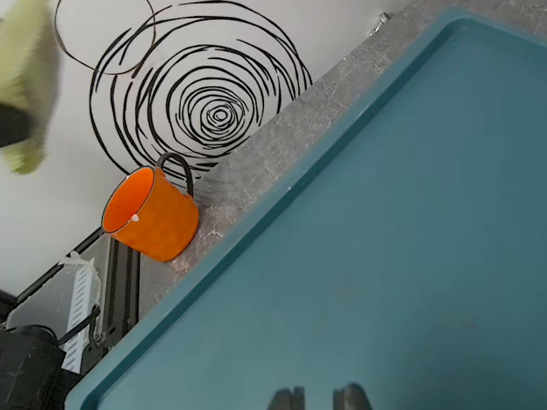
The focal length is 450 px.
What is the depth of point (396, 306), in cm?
11.8
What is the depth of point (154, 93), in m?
0.636
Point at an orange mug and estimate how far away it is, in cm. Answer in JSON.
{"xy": [153, 216], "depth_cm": 53.1}
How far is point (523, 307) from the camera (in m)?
0.103
